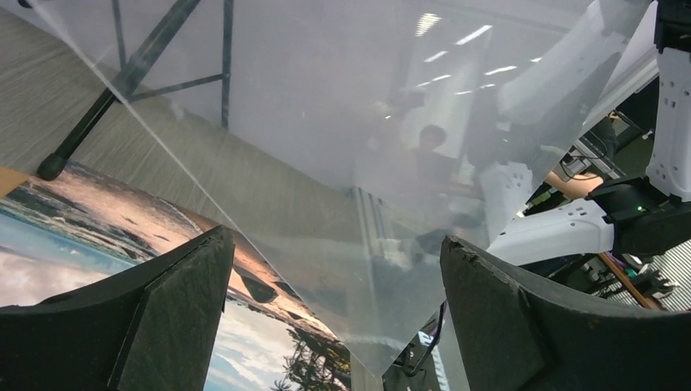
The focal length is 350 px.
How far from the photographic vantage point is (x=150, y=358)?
3.31 inches

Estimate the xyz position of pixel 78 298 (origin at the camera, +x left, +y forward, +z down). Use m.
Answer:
(0.057, 0.074, 0.022)

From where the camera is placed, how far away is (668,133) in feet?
1.304

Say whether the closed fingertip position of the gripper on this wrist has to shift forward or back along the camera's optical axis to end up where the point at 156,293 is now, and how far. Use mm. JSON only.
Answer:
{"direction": "back", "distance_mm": 63}

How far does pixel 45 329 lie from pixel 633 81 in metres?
0.907

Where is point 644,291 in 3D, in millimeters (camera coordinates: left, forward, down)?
(-1970, 2291, 624)

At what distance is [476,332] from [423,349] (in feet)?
1.561

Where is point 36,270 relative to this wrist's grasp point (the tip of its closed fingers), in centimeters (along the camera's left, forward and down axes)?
(26.4, 15.1, 4.5)

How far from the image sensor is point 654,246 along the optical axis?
0.452m

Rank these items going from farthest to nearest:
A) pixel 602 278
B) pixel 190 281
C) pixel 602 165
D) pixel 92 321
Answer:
1. pixel 602 278
2. pixel 602 165
3. pixel 190 281
4. pixel 92 321

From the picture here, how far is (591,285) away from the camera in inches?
126.23

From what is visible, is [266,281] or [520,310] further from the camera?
[266,281]

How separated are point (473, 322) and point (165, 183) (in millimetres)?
454

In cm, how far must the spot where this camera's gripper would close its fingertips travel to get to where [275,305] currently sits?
31.7

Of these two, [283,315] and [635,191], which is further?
[635,191]

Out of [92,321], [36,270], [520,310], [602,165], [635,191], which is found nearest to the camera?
[92,321]

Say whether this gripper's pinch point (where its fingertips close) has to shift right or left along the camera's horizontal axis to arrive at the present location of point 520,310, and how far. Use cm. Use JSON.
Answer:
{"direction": "right", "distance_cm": 4.5}

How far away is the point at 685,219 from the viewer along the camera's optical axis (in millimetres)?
421

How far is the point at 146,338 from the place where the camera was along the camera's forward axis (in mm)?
82

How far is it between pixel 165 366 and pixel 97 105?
0.395 m

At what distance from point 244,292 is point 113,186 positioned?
0.198m

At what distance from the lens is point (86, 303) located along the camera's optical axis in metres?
0.070

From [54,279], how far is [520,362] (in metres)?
0.370

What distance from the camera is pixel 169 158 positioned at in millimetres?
504

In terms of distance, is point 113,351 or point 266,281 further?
point 266,281

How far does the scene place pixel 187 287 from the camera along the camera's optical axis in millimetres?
104

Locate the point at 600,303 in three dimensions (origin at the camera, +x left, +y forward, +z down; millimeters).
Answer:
(-56, 76, 23)
